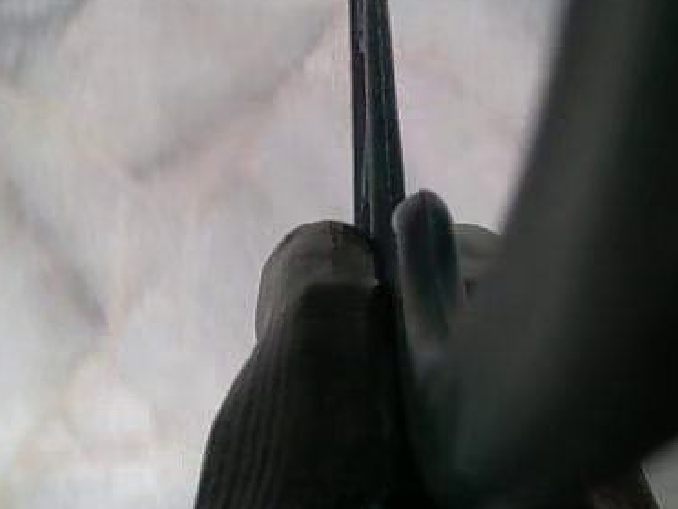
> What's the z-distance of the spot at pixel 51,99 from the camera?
roughly 0.682 metres
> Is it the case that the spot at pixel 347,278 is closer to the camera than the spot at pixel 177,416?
yes
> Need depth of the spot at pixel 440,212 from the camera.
roughly 0.095 metres
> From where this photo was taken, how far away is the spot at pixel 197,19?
roughly 0.666 metres
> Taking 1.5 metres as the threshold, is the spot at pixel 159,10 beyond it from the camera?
no
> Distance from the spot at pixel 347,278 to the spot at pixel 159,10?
roughly 0.645 metres
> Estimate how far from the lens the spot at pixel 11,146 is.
roughly 0.686 metres
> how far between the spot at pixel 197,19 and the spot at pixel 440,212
roughly 0.624 metres
